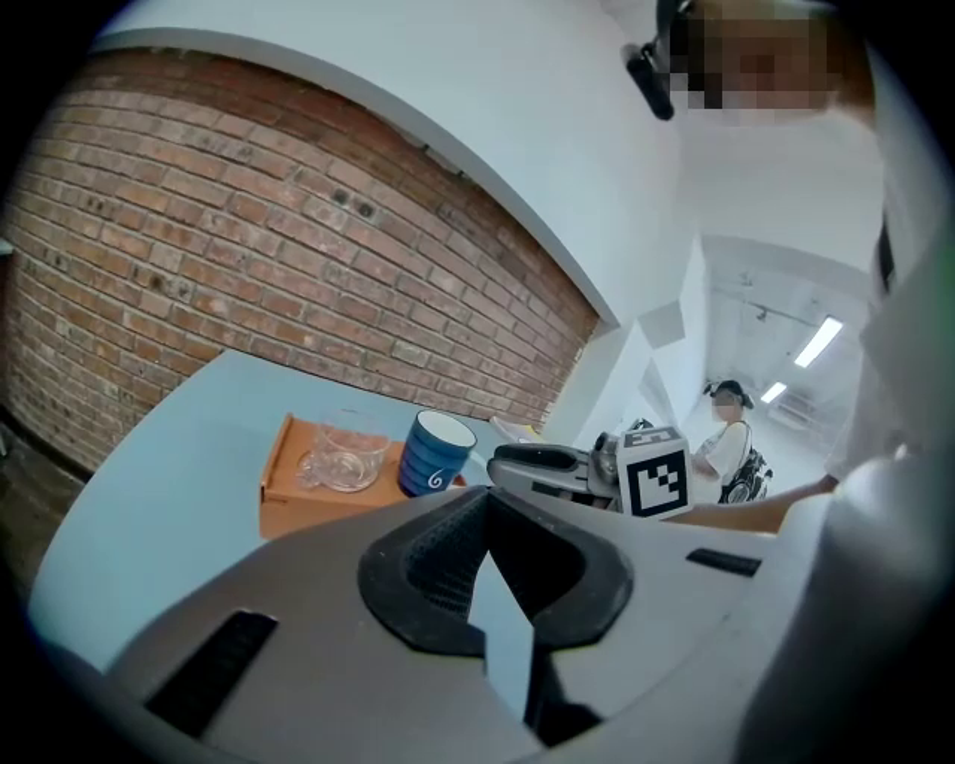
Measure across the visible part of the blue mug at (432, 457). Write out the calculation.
Actual size ≈ 6.4 cm
Opposite edges: (406, 444), (459, 471)
Size in the image = √((459 − 406)² + (471 − 444)²) = 59 px
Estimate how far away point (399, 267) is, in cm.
52.8
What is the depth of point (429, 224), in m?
0.519
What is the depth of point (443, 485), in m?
0.240
